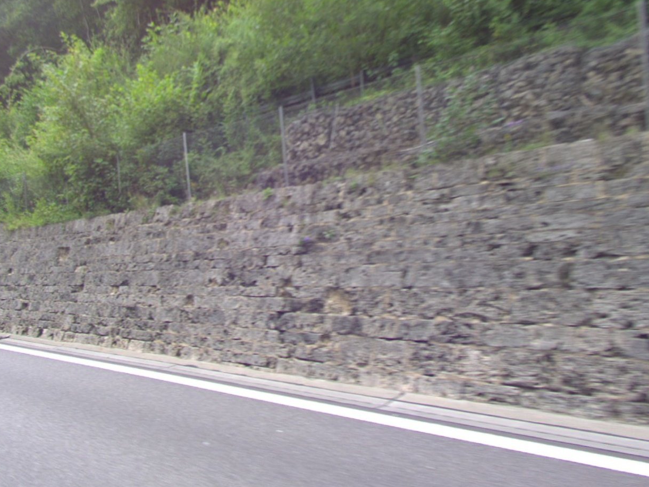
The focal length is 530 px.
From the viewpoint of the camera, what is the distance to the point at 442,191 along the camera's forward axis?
6815 mm

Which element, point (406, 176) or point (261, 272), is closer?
point (406, 176)

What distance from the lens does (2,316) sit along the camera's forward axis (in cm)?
1358

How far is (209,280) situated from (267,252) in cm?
138

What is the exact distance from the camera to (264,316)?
7877mm

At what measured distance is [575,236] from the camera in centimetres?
573

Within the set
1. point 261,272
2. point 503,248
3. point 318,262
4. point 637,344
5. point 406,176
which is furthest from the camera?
point 261,272

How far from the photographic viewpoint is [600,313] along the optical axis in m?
5.37

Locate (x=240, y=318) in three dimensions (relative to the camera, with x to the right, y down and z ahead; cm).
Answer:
(-132, 114, 818)

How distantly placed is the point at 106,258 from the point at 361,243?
6575 mm

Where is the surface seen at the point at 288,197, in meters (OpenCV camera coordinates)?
(-0.57, -0.70, 8.43)

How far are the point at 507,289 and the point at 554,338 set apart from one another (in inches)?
27.5

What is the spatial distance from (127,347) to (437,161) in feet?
21.6

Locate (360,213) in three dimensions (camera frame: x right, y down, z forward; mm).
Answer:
(494, -391, 7457)

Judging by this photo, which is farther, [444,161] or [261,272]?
[261,272]

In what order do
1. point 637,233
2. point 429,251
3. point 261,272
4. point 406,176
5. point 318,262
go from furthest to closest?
point 261,272
point 318,262
point 406,176
point 429,251
point 637,233

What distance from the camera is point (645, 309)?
203 inches

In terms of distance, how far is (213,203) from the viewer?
375 inches

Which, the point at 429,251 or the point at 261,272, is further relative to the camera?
the point at 261,272

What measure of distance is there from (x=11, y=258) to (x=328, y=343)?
11.6 metres

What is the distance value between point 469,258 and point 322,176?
11.2ft

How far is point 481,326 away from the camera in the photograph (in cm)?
599

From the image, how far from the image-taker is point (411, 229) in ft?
22.6
